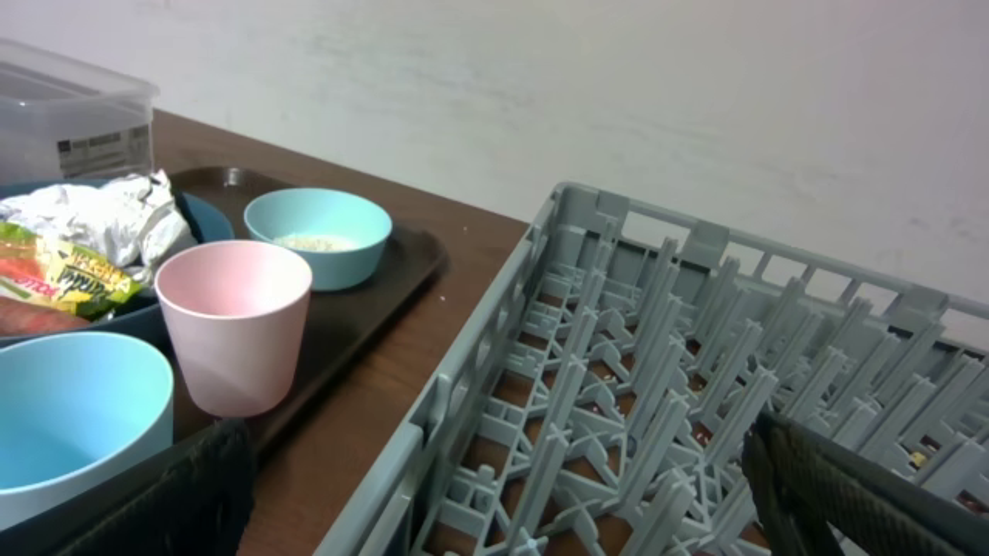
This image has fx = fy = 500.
For alignment with the light blue bowl at [289, 210], would you move the gripper left or right?
Left.

I need to line up with the dark brown serving tray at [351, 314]. How far sideways? No need to be exact.
11 cm left.

How far should the end effector advance along its axis to be level with the light blue bowl at [289, 210]? No need to be exact.
Approx. 36 cm.

how far in front of the tool tip is the dark brown serving tray, along the approach
No need to be exact.
Approx. 28 cm.

